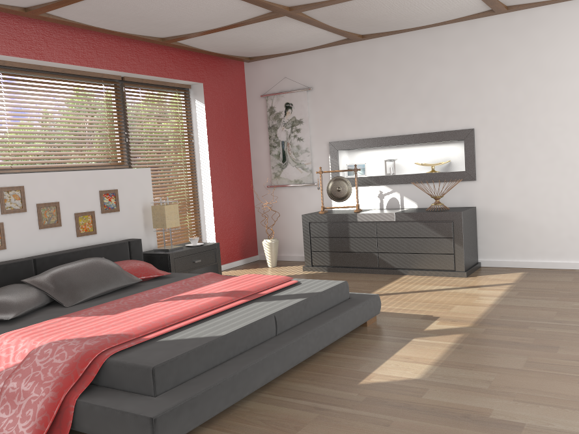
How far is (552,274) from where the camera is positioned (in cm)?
513

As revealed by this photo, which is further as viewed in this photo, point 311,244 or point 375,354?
point 311,244

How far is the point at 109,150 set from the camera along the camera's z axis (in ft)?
18.2

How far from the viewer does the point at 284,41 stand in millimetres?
5581

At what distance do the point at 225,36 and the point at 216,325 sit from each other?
3.23 meters

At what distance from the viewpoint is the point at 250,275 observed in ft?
13.5

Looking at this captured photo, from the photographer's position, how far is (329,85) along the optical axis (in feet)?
21.1

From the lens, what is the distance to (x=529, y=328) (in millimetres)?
3609

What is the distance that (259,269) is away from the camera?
21.4ft

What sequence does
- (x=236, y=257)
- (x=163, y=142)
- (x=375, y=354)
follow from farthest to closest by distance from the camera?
1. (x=236, y=257)
2. (x=163, y=142)
3. (x=375, y=354)

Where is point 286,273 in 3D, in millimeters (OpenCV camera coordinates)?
(-27, 600, 6108)

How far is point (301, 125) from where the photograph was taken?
666 cm

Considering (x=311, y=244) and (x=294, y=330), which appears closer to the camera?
(x=294, y=330)

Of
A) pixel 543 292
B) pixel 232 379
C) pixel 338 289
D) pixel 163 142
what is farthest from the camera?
pixel 163 142

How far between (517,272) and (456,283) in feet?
2.36

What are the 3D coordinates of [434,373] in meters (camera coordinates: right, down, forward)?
(0.74, 0.80, 2.95)

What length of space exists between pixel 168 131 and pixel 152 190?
680mm

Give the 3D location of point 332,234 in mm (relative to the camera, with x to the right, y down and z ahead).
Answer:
(445, 182, 5977)

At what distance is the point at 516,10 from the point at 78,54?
12.7ft

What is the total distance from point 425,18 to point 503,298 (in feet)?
8.19

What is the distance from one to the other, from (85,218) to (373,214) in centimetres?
268

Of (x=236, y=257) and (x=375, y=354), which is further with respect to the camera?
(x=236, y=257)

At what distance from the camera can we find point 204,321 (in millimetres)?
3095
